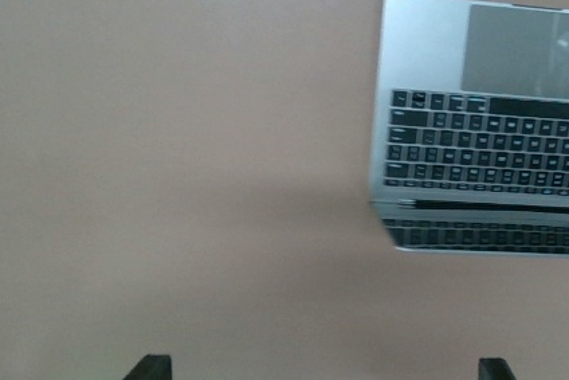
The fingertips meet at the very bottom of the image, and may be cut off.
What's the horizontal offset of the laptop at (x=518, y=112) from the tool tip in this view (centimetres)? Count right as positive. +17.4
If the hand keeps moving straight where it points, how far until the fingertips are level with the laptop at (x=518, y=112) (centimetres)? 38.3
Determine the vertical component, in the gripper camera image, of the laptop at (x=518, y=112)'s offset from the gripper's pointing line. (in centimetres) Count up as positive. +9.0
